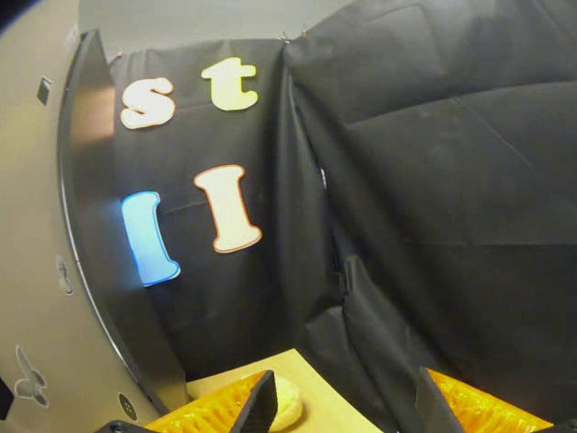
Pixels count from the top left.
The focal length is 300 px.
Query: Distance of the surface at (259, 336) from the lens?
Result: 88.5 centimeters.
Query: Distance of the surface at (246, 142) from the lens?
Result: 93.0 centimeters.
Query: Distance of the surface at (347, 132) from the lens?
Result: 75.3 centimeters.
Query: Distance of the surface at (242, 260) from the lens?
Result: 89.2 centimeters.
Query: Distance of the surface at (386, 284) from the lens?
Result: 74.6 centimeters.
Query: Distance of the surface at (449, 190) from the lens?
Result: 53.4 centimeters.
